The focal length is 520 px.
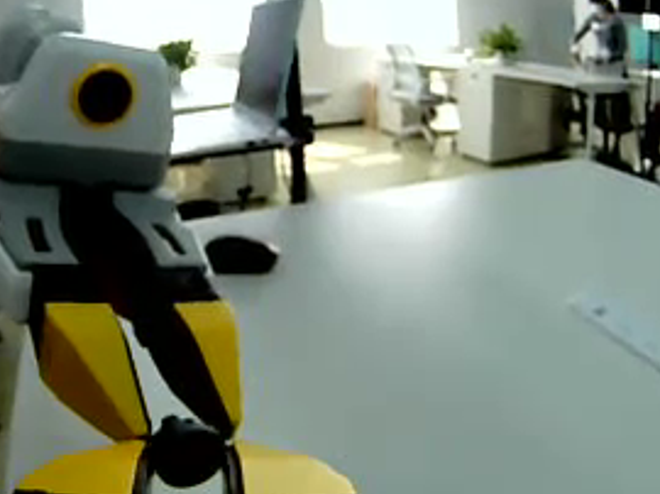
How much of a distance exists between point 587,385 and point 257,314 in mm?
346

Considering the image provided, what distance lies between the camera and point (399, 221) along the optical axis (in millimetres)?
800

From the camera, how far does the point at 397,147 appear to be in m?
4.420

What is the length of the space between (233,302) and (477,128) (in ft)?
12.422

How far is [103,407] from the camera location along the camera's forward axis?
134 mm

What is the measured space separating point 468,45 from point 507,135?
6.104 ft

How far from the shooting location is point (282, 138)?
877 millimetres

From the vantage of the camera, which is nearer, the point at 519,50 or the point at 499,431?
the point at 499,431

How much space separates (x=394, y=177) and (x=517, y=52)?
1.810 metres

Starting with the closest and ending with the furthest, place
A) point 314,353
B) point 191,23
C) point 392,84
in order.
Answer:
point 314,353
point 191,23
point 392,84

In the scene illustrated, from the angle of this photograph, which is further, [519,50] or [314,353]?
[519,50]

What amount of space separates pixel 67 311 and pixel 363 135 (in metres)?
4.790

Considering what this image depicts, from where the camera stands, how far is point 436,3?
16.265 feet

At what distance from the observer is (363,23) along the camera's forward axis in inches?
185.18

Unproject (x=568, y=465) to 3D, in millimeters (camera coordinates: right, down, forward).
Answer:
(194, 165, 347)

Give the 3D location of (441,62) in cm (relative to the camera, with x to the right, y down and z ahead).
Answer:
(105.7, -157.6, 435.8)

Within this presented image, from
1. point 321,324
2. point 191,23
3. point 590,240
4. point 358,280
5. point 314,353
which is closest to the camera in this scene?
point 314,353

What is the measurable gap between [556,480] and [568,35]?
6.790 metres

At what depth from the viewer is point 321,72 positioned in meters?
4.698

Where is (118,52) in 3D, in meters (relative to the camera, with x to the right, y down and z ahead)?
(-0.084, -0.080, 0.188)

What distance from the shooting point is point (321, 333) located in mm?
517

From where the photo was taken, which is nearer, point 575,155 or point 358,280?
point 358,280

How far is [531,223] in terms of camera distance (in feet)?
2.593
